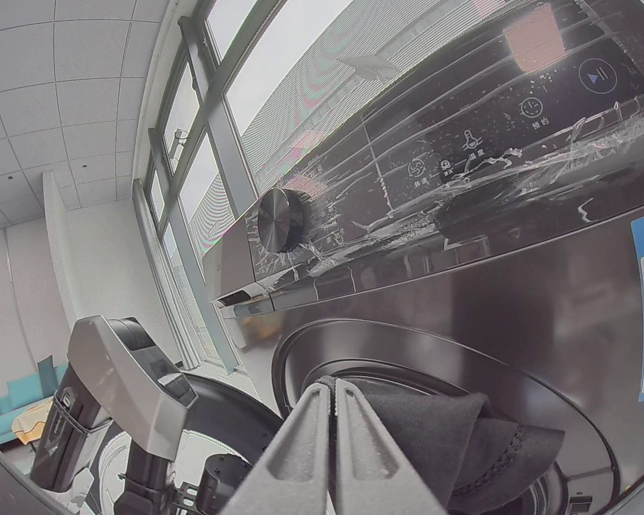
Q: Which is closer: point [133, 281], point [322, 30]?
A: Point [322, 30]
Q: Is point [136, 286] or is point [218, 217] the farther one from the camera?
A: Point [136, 286]
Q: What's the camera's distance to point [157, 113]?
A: 7.2 feet
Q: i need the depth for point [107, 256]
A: 9.8 feet
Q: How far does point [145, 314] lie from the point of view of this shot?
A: 10.3 feet
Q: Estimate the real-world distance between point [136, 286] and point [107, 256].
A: 2.1 feet
